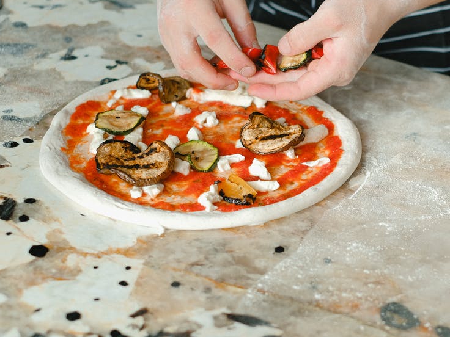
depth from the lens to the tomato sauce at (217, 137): 39.5 inches
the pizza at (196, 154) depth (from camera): 37.7 inches
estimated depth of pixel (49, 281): 32.9 inches
